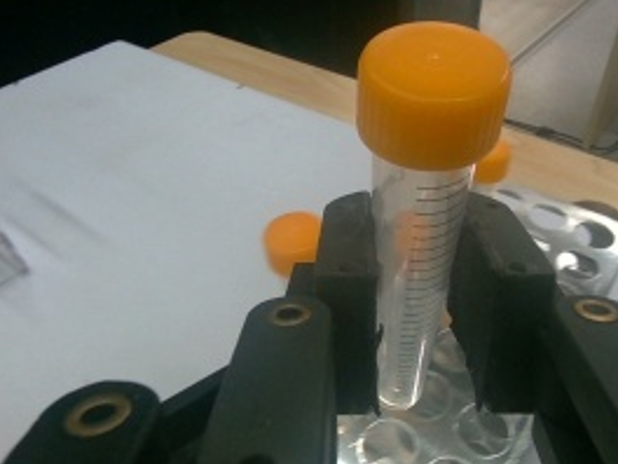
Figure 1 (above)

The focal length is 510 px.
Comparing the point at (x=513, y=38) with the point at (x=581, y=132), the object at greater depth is the point at (x=513, y=38).
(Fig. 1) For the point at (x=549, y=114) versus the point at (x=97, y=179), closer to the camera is the point at (x=97, y=179).
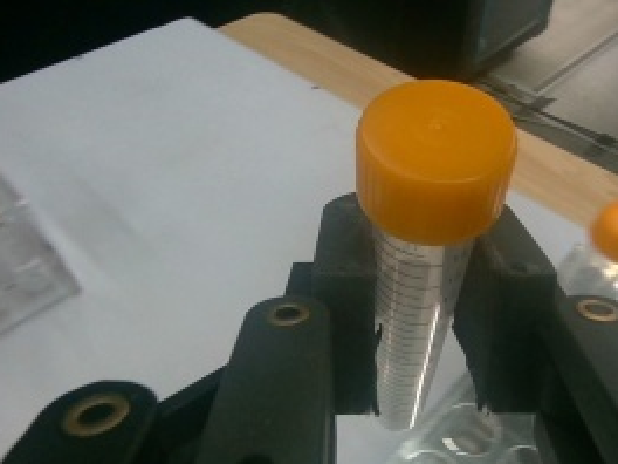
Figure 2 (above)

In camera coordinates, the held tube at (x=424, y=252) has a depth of 0.077 metres.
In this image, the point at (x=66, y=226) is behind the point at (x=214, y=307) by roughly 0.054 metres.
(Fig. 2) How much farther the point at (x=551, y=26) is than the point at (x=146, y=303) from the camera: 1.755 metres.
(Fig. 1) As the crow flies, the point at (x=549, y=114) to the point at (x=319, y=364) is 1.898 metres.
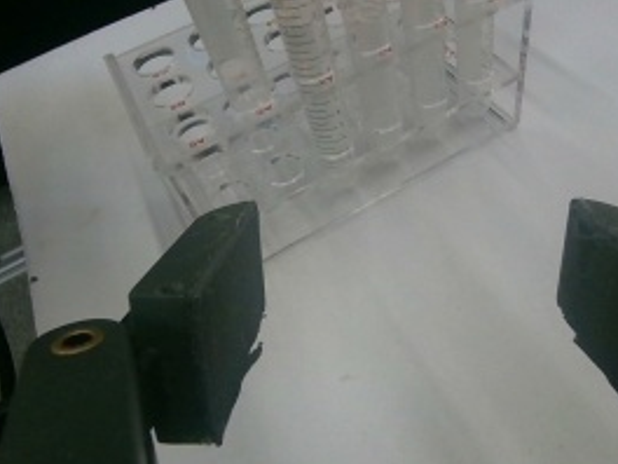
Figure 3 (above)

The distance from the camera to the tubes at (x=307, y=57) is 0.175 metres.
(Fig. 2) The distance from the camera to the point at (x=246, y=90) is 0.468 metres.
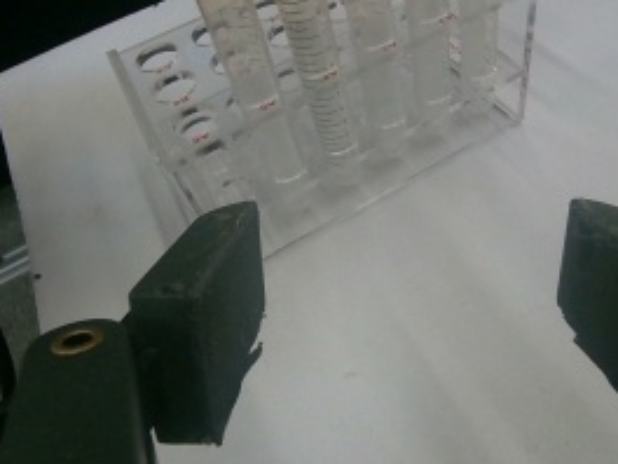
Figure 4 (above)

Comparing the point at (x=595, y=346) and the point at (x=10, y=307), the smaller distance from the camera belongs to the point at (x=595, y=346).
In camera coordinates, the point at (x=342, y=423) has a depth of 0.174 metres.
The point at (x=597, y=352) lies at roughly 0.084 metres from the camera.
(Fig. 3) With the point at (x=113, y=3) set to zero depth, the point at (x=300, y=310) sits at -0.845 metres.
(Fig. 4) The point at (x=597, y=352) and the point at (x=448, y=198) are 0.142 metres apart.
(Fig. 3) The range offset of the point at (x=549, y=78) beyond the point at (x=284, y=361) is 0.056 metres.
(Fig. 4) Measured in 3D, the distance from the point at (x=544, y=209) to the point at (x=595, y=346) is 0.132 metres.
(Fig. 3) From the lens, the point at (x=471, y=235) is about 0.207 metres away.
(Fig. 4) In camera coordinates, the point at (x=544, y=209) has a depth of 0.203 metres.
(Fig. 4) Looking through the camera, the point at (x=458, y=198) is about 0.219 metres away.
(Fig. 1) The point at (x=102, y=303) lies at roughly 0.328 metres from the camera.
